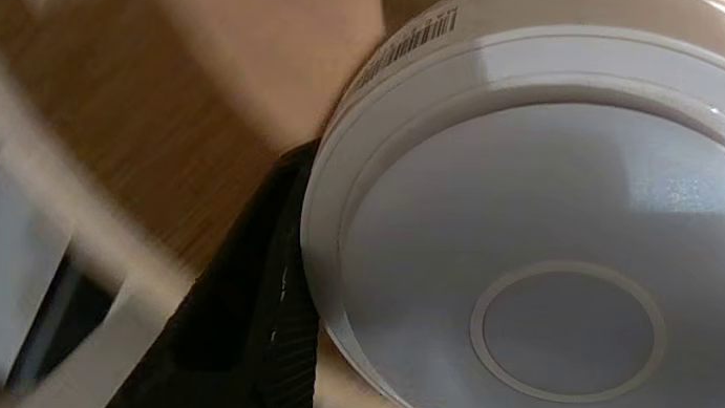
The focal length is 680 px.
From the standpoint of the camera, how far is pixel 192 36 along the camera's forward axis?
0.318m

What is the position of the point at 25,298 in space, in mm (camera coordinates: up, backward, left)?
(-53, -423, 188)

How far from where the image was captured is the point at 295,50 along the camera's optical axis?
312mm

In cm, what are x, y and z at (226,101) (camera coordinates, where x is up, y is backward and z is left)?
(4.7, -32.1, 6.1)

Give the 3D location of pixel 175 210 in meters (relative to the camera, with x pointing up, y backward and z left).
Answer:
(-0.002, -0.279, 0.071)

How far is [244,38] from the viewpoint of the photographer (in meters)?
0.321

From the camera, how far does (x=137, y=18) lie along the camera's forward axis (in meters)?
0.297

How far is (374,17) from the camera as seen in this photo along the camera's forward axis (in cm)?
28.5

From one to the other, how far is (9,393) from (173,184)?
250 millimetres

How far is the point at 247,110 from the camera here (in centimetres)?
32.8

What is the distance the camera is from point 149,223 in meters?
0.268

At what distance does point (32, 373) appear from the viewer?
445 millimetres

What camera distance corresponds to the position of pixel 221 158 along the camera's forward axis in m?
0.307
